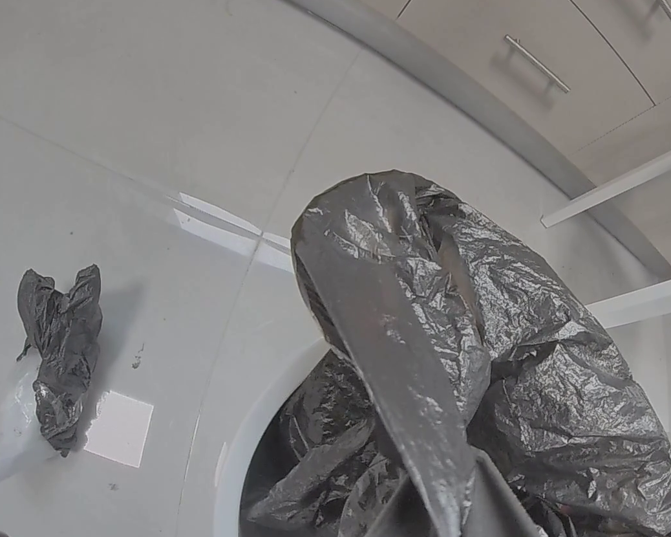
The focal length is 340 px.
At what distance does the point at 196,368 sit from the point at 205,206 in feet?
0.622

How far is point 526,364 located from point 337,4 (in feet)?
2.230

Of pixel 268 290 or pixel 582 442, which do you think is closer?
pixel 582 442

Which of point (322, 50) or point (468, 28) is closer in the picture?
point (468, 28)

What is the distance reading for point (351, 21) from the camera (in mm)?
566

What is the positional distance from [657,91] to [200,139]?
2.430 feet

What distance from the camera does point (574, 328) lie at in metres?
0.126

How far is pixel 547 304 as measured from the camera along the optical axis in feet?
0.441

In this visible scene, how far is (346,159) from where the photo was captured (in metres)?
0.514

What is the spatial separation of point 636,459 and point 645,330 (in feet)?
3.436

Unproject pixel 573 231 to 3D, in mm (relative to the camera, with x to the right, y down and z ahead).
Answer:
(592, -100, 701)

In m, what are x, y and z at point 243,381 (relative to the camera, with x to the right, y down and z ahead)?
(-0.108, 0.124, 0.378)

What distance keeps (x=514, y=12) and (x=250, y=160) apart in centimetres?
45.6

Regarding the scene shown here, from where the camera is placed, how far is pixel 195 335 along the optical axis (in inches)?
14.79

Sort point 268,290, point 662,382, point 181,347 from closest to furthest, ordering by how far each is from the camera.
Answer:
1. point 181,347
2. point 268,290
3. point 662,382

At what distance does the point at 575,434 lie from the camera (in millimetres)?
107

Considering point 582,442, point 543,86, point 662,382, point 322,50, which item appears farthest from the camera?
point 662,382

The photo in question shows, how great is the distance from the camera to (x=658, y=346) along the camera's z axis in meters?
0.743

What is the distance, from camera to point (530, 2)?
1.206 ft

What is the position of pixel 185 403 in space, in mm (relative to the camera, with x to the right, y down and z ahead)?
(-167, 139, 351)

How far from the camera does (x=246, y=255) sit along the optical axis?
0.421 meters

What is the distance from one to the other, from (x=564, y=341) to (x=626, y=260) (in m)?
1.043

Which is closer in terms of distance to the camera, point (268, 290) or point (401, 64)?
point (268, 290)
